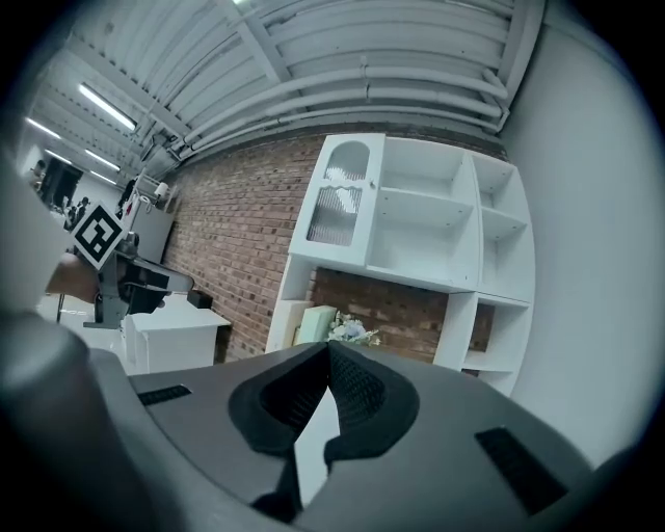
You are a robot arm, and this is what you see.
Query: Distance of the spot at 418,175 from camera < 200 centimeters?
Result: Yes
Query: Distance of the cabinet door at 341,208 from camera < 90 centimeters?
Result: Yes
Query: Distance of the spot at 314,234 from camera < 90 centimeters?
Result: Yes
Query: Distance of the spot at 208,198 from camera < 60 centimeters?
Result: No
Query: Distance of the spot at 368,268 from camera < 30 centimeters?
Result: No
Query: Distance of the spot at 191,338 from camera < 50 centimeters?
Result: No
